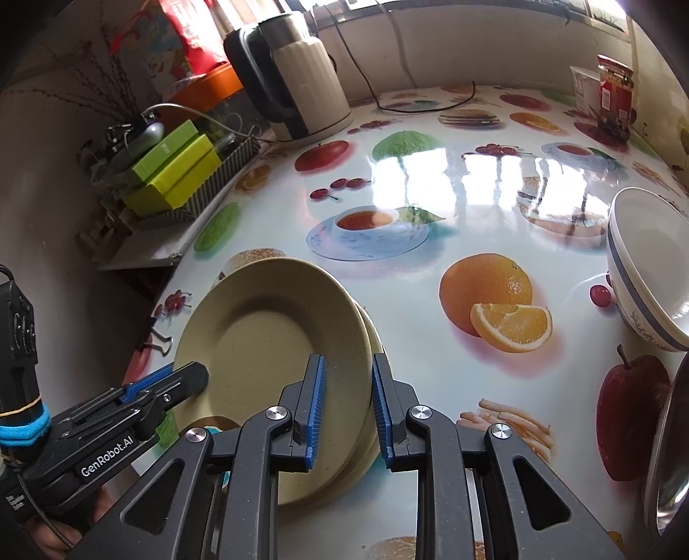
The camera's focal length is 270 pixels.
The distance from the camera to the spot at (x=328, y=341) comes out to 12.7 cm.
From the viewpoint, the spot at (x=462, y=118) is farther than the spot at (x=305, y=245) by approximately 5.5 cm.
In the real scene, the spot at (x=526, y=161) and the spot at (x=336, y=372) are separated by 28.1 cm, point to point.
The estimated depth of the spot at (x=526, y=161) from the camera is 20.8 cm.
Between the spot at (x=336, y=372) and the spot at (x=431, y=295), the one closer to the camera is the spot at (x=336, y=372).
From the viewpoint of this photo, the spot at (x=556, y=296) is 13.4 cm away.
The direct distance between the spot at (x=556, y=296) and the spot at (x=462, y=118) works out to 30.2 cm.
